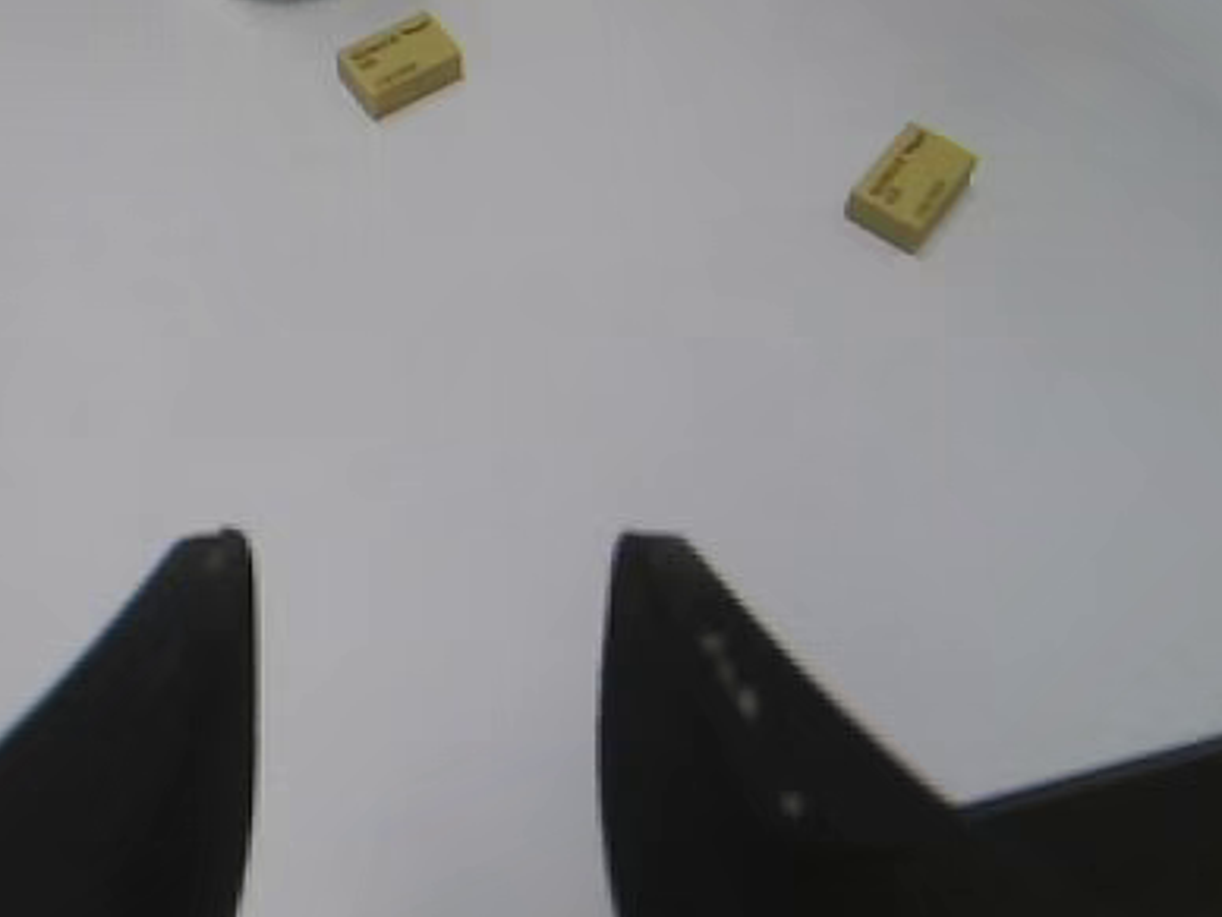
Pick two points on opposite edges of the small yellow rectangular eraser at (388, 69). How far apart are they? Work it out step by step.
Physical span ≈ 3.4 cm
Endpoints: (350, 88), (453, 40)
Span in pixels = √((453 - 350)² + (88 - 40)²) = 114 px
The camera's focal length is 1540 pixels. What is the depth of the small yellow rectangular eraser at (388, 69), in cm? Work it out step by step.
Distance from the camera = focal length × physical span / span in pixels = 1540 × 3.4 / 114 = 45.9 cm
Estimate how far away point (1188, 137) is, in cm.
43.8
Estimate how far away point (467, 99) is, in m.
0.456
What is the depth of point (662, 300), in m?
0.410
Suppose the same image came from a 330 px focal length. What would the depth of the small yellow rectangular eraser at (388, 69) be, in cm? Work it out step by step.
Distance from the camera = focal length × physical span / span in pixels = 330 × 3.4 / 114 = 9.8 cm
